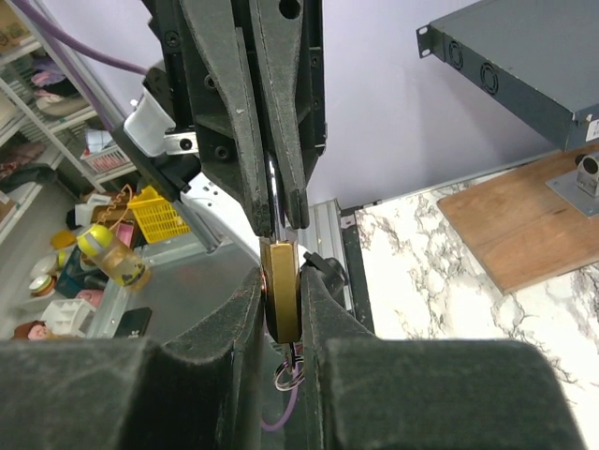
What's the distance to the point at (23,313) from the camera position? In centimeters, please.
about 212.2 centimeters
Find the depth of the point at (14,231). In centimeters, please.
about 225.9 centimeters
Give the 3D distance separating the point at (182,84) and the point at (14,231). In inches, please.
about 107.1 inches
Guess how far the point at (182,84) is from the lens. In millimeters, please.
about 165 millimeters
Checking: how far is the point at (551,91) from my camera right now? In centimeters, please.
about 32.3 centimeters
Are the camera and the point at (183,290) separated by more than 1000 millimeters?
nope
